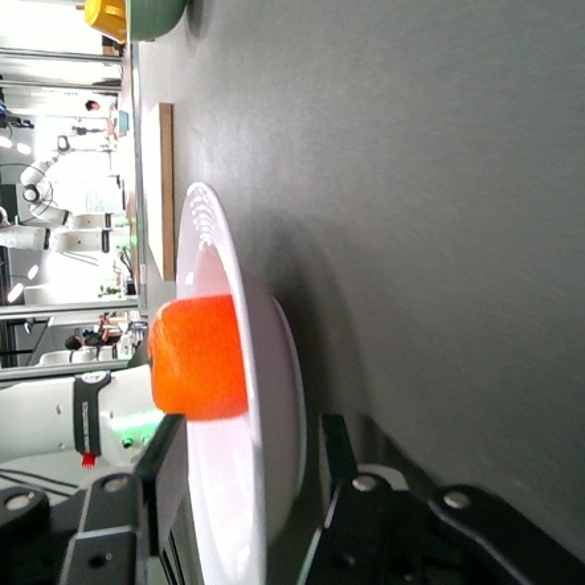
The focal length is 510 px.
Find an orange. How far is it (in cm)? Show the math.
Location: (200, 356)
Edge pixels: (190, 298), (202, 421)
Size in the image = √((202 − 190)² + (421 − 298)²) = 124 px
Real size ≈ 5.7 cm
Depth = focal length × real size / size in the image = 510 × 5.7 / 124 = 23.4 cm
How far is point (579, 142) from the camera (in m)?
0.085
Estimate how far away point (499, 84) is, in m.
0.102
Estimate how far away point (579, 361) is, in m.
0.087
